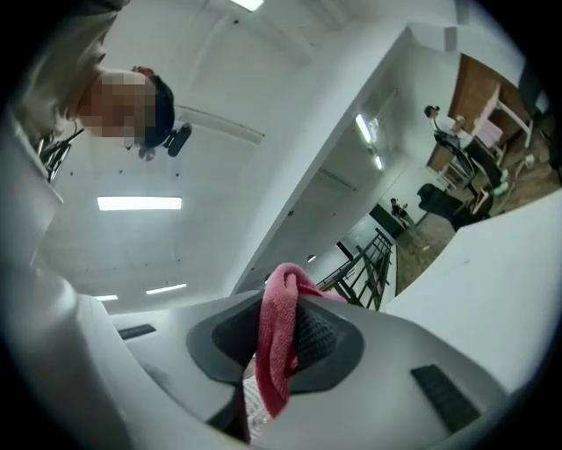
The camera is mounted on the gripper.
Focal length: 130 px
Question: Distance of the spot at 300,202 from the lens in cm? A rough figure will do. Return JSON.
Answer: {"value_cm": 424}

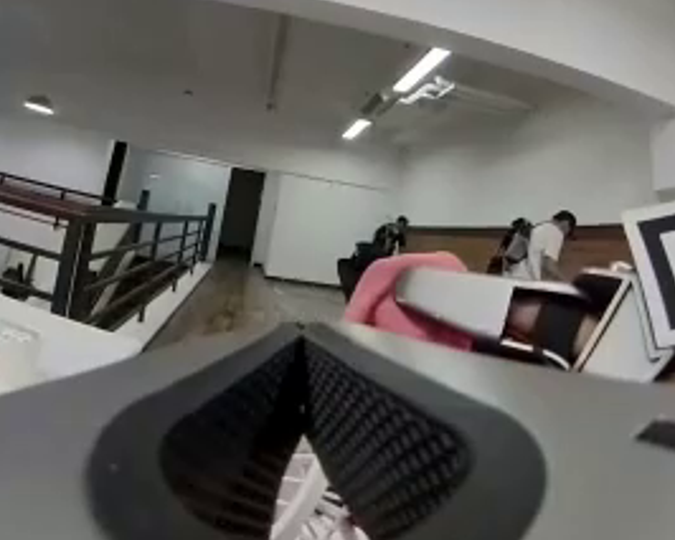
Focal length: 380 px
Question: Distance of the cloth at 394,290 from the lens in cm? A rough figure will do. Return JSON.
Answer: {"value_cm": 25}

